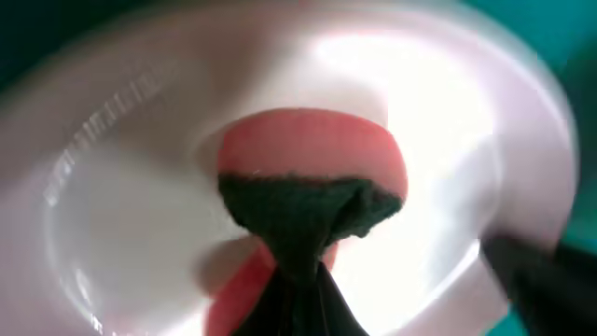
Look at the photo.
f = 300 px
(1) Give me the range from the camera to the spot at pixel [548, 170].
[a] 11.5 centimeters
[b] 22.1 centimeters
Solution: a
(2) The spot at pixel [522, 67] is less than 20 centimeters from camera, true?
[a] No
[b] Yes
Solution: b
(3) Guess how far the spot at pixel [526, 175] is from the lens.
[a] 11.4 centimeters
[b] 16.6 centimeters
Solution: a
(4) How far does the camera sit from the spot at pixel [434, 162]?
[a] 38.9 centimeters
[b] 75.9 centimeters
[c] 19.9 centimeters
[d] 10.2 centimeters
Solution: d
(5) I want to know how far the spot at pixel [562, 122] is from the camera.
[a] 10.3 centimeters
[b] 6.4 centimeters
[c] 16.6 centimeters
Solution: a
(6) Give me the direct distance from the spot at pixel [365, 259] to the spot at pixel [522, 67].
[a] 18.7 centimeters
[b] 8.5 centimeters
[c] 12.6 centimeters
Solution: b
